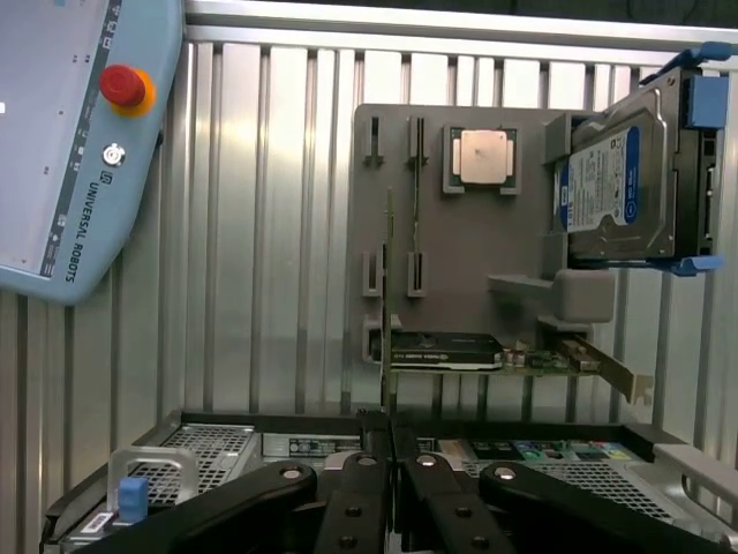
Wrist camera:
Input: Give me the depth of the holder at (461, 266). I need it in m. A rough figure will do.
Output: 0.38 m.
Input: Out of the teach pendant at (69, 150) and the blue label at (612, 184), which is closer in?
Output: The blue label.
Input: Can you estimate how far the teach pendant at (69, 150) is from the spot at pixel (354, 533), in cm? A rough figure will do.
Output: 38 cm.
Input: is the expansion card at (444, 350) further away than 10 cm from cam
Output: Yes.
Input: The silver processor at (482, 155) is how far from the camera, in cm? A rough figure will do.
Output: 37 cm.
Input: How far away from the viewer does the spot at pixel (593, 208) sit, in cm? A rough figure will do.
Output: 32 cm.
